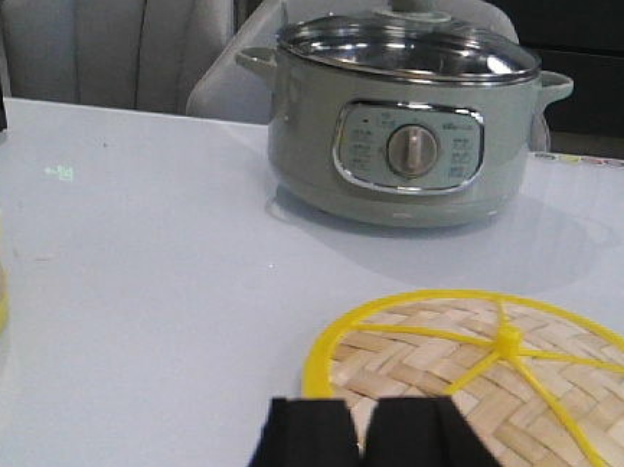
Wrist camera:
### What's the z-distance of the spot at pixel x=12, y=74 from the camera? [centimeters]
153.3

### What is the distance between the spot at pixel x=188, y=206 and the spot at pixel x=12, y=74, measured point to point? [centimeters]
106.7

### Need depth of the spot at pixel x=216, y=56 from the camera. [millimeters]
1387

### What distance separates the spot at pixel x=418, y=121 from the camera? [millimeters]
548

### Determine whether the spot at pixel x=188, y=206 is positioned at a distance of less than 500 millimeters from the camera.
no

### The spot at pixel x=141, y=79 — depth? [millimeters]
1548

